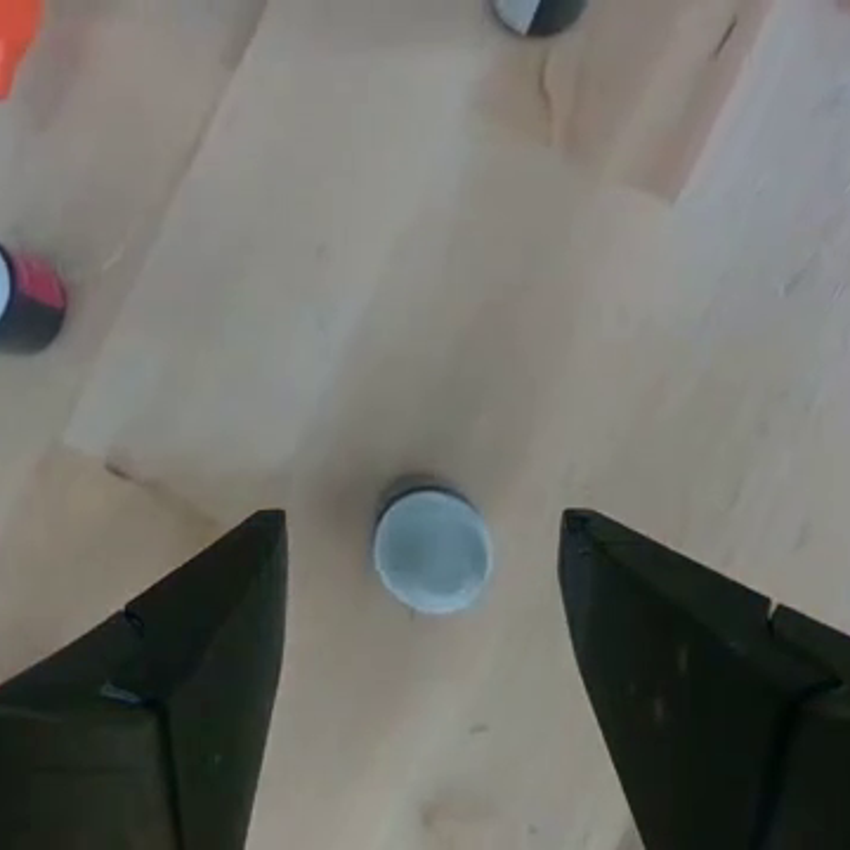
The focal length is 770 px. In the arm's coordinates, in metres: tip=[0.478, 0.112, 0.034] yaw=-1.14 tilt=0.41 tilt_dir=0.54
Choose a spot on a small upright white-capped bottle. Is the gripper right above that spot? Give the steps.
Small upright white-capped bottle: pixel (433, 546)
Spot straight below the gripper: (438, 545)
Gap right in the picture ≈ 0.000 m
Gap up in the picture ≈ 0.000 m
Picture right, in the arm's axes = (cos(yaw), sin(yaw)) = (cos(-1.14), sin(-1.14)) = (0.418, -0.909)
Picture up, in the arm's axes = (-sin(yaw), cos(yaw)) = (0.909, 0.418)
Move = gap right × picture right + gap up × picture up = 0.000 × (0.418, -0.909) + 0.000 × (0.909, 0.418) = (0.000, 0.000) m
Target = tip + move = (0.478, 0.112) + (0.000, 0.000) = (0.478, 0.112) m
Distance to move = √(0.000² + 0.000²) = 0.000 m
Lined up (within 0.02 m)? 0.000 < 0.02, so yes
